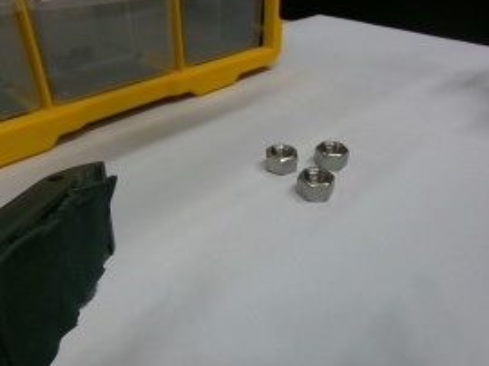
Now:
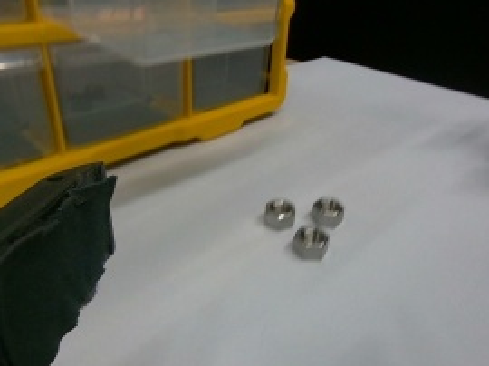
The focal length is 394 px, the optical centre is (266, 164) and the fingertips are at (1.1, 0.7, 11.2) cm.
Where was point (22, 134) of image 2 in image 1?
[5, 92]
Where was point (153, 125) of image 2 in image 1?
[143, 79]
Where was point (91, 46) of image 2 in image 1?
out of view
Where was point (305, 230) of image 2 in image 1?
[309, 171]
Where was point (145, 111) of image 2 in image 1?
[135, 67]
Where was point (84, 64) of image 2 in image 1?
[63, 6]
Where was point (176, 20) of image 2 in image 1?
out of view
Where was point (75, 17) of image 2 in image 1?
out of view
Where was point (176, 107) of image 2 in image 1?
[167, 61]
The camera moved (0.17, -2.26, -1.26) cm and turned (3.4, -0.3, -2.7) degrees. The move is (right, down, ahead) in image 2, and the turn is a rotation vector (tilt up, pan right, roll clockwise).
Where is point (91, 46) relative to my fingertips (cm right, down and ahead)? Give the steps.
In image 1: out of view, so can't triangulate
Depth ≈ 27.5 cm
Right of the camera = (x - centre x) × depth / focal length = (91 - 266) × 27.5 / 394 = -12.2 cm
Down from the camera = (y - centre y) × depth / focal length = (46 - 164) × 27.5 / 394 = -8.2 cm
Offset = (right, down, depth) - fingertips = (-12.2, -8.2, 27.5) - (1.1, 0.7, 11.2) = (-13.3, -8.9, 16.3) cm
Between the fingers? no
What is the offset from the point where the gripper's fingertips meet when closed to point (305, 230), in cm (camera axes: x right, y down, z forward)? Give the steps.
In image 1: (309, 171)
Lens distortion: small
Corrected for the turn = (309, 171) rotated by (-3.4, 0.3, 2.7) degrees = (310, 197)
Parallax in y = 197 - 230 = -33 px
Pixels from centre = 197 - 164 = 33 px
Depth = (focal length × move down - pixels from centre × move ahead) / parallax = (394 × (-2.26) - 33 × (-1.26)) / (-33) = (-890.44 - (-41.58)) / (-33) = -848.86 / (-33) = 25.7 cm
Right of the camera = (x - centre x) × depth / focal length = (305 - 266) × 25.7 / 394 = 2.5 cm
Down from the camera = (y - centre y) × depth / focal length = (230 - 164) × 25.7 / 394 = 4.3 cm
Offset = (right, down, depth) - fingertips = (2.5, 4.3, 25.7) - (1.1, 0.7, 11.2) = (1.4, 3.6, 14.5) cm
Between the fingers? no
